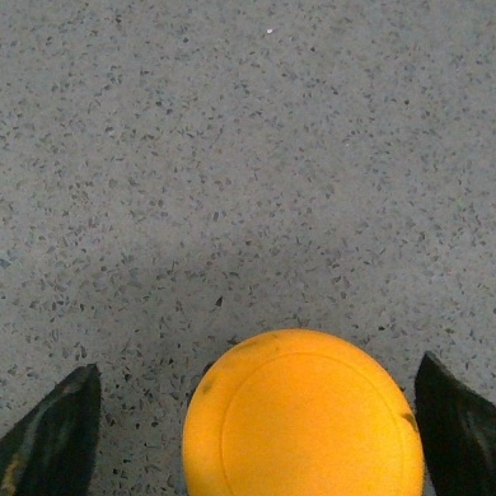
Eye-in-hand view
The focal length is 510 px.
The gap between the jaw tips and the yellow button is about 26 millimetres.
